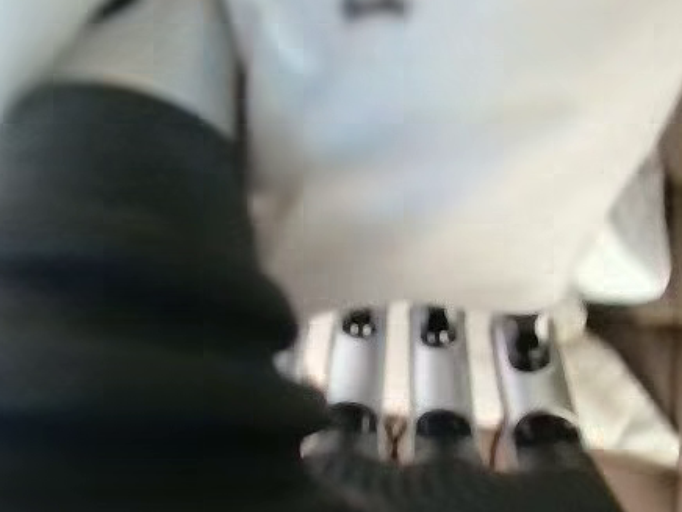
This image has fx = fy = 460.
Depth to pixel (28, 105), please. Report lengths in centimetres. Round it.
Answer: 7 cm
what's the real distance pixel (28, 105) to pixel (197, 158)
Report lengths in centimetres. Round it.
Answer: 2 cm
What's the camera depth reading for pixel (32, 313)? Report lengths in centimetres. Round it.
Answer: 5 cm
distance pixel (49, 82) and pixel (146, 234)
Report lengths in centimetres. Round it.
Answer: 3 cm
